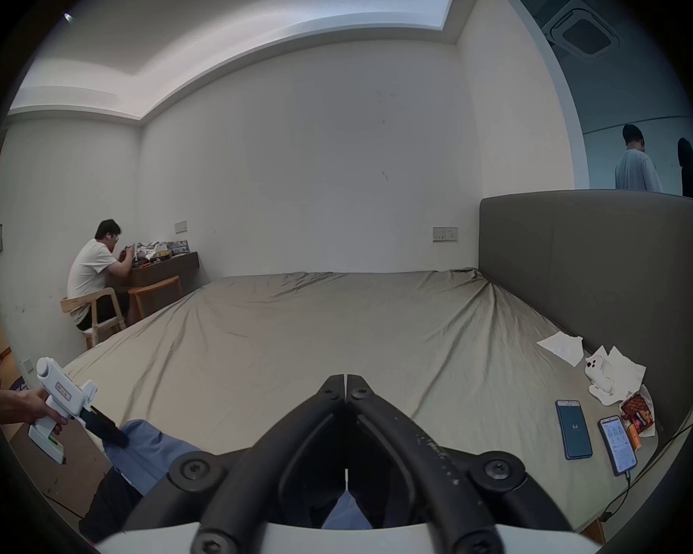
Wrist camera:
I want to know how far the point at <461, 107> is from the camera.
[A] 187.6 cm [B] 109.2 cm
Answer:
[B] 109.2 cm
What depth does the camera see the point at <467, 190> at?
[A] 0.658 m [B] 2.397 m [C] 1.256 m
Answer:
[C] 1.256 m
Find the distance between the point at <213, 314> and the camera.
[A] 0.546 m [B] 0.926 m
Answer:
[B] 0.926 m
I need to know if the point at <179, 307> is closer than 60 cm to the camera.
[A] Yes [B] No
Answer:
[B] No
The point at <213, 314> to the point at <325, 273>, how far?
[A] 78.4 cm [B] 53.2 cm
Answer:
[A] 78.4 cm
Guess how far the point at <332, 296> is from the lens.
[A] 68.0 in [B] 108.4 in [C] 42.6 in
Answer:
[C] 42.6 in
